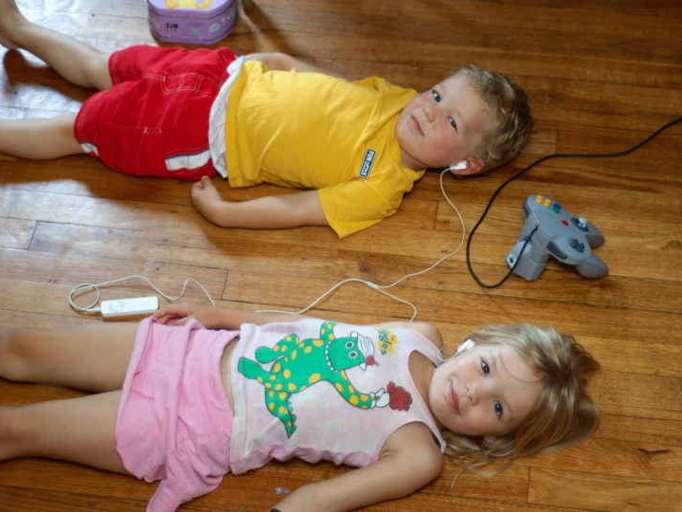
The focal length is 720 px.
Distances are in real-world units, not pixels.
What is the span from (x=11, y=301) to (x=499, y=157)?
1223 millimetres

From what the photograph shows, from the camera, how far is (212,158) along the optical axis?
1814 millimetres

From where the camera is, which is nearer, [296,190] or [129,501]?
[129,501]

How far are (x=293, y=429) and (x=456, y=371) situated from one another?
34 cm

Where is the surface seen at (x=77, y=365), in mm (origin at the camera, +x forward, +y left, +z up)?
(1468, 536, -222)

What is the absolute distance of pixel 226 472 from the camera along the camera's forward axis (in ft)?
4.81

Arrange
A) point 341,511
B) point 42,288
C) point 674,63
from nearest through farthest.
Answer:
point 341,511 < point 42,288 < point 674,63

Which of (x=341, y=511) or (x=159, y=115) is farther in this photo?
(x=159, y=115)

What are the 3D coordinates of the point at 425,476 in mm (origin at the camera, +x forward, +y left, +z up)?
(1391, -164, -426)

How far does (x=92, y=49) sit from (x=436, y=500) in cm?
145

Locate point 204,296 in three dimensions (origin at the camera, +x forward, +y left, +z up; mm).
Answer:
(1688, 320, -94)

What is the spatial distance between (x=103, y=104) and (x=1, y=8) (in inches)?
18.8

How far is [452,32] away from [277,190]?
798 millimetres

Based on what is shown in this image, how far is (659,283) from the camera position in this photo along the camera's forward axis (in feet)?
5.82

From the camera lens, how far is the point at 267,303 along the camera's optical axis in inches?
66.5

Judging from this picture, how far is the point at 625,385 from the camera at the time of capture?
1.62 meters

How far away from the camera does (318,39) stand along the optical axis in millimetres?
2165

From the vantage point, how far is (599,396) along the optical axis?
1.60 metres

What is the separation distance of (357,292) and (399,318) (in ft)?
0.39

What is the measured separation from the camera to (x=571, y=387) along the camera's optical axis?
143cm

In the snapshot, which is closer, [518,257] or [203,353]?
[203,353]

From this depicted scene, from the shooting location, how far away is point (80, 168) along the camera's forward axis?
1866 millimetres

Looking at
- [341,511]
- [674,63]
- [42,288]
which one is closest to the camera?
[341,511]
